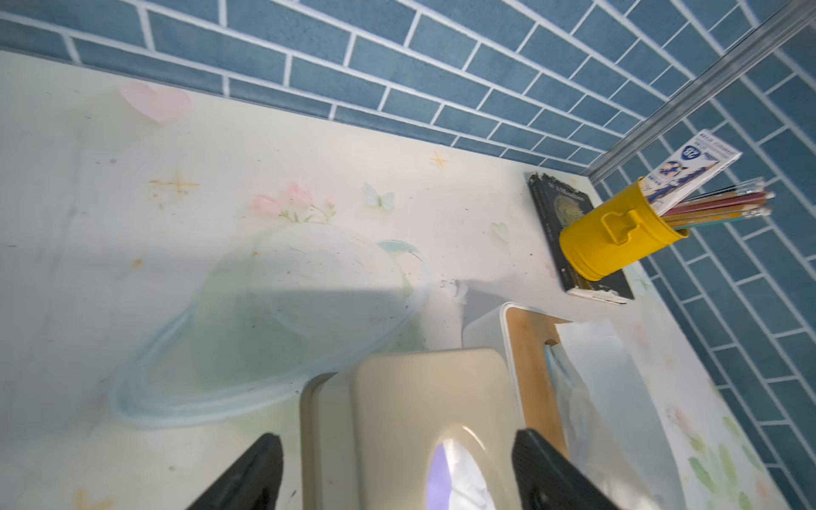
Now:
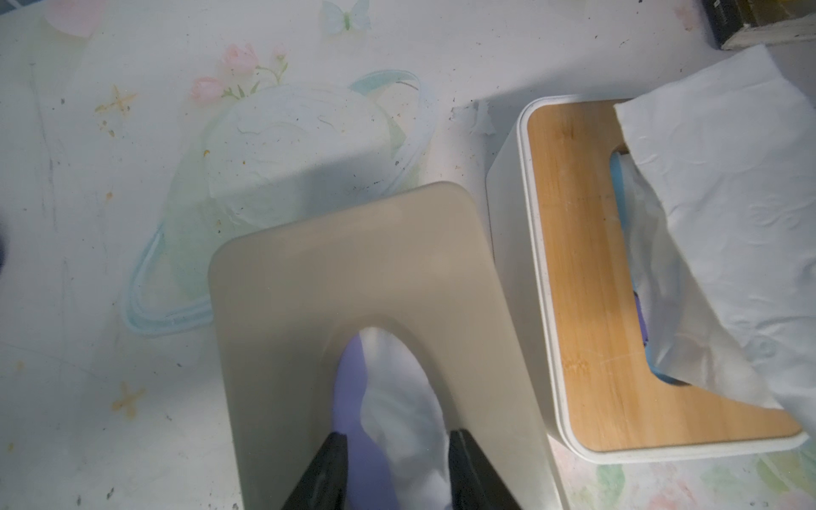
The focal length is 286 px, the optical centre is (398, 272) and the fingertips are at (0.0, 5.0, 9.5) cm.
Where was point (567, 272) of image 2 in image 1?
[533, 414]
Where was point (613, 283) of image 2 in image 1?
[554, 426]
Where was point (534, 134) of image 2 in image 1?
[509, 322]
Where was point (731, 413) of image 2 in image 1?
out of view
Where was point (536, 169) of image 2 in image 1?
[512, 343]
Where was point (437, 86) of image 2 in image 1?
[433, 263]
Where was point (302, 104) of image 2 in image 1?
[343, 244]
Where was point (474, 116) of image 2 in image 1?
[456, 290]
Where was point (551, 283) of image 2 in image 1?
[525, 421]
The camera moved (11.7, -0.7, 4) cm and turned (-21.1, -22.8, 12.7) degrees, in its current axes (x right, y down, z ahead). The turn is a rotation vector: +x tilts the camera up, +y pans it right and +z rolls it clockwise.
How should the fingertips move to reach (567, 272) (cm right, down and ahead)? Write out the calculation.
In image 1: (533, 414)
Lens distortion: small
Corrected for the turn = (533, 414) rotated by (21.1, 22.8, -12.7) degrees = (715, 271)
Disparity in x = 715 - 567 = 148 px
Pixels from centre = 715 - 398 = 317 px
Depth = (focal length × move right - pixels from centre × move ahead) / disparity = (286 × 11.7 - 317 × 4) / 148 = (3346.2 - 1268) / 148 = 2078.2 / 148 = 14.0 cm
Right of the camera = (x - centre x) × depth / focal length = (567 - 398) × 14.0 / 286 = 8.3 cm
Down from the camera = (y - centre y) × depth / focal length = (272 - 272) × 14.0 / 286 = 0.0 cm
From the fingertips = (right, down, depth) - fingertips = (8.3, 0.0, 14.0) - (0.0, 5.0, 9.5) = (8.3, -5.0, 4.5) cm
Would closing now pinch that exact spot? no
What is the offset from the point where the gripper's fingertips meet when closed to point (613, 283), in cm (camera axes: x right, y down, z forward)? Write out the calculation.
In image 1: (554, 426)
Lens distortion: small
Corrected for the turn = (554, 426) rotated by (21.1, 22.8, -12.7) degrees = (750, 281)
Disparity in x = 750 - 613 = 137 px
Pixels from centre = 750 - 398 = 352 px
Depth = (focal length × move right - pixels from centre × move ahead) / disparity = (286 × 11.7 - 352 × 4) / 137 = (3346.2 - 1408) / 137 = 1938.2 / 137 = 14.1 cm
Right of the camera = (x - centre x) × depth / focal length = (613 - 398) × 14.1 / 286 = 10.6 cm
Down from the camera = (y - centre y) × depth / focal length = (283 - 272) × 14.1 / 286 = 0.5 cm
From the fingertips = (right, down, depth) - fingertips = (10.6, 0.5, 14.1) - (0.0, 5.0, 9.5) = (10.6, -4.5, 4.6) cm
Would closing now pinch that exact spot? no
